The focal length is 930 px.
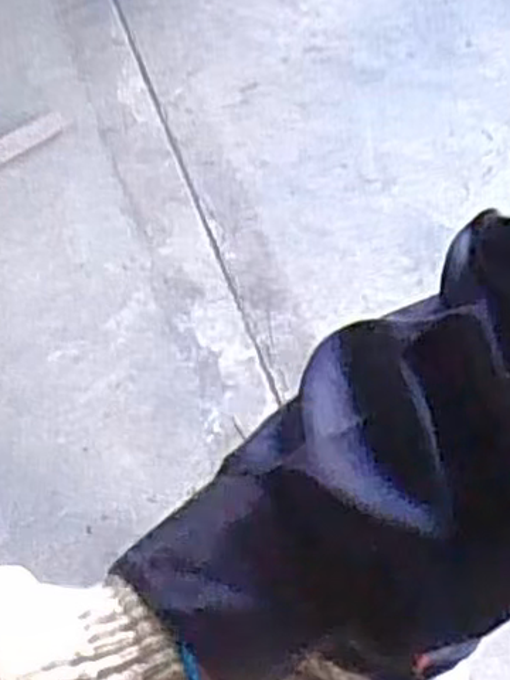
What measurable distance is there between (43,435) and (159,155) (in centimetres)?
48.7

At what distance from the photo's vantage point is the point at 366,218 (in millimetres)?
1220

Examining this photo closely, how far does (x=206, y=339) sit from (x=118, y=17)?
710 millimetres

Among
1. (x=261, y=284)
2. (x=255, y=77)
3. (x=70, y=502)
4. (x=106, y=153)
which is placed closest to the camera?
(x=70, y=502)

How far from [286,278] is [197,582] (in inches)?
35.35

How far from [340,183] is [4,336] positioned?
485mm

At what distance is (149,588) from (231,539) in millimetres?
28

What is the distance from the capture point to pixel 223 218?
3.941ft

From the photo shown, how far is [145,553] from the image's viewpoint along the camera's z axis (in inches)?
10.54

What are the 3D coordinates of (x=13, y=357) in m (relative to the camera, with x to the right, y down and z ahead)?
(-0.273, 0.019, 1.035)

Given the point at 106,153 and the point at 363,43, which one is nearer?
the point at 106,153

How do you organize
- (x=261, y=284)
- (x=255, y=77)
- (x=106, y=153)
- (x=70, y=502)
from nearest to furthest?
(x=70, y=502), (x=261, y=284), (x=106, y=153), (x=255, y=77)

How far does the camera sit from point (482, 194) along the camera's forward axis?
1271mm

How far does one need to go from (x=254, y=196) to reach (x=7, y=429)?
0.469m

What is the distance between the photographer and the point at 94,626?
24.7 centimetres

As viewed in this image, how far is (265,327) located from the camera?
3.540ft

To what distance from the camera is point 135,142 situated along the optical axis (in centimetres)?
131.1

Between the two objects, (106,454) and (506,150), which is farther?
(506,150)

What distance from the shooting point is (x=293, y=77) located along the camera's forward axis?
1.437 metres

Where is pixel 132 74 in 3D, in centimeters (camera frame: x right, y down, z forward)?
(-18.4, -38.4, 142.3)

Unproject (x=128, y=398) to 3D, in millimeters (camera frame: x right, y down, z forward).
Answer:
(-137, 63, 997)

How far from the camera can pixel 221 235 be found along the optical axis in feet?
3.878

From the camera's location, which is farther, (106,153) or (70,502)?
(106,153)
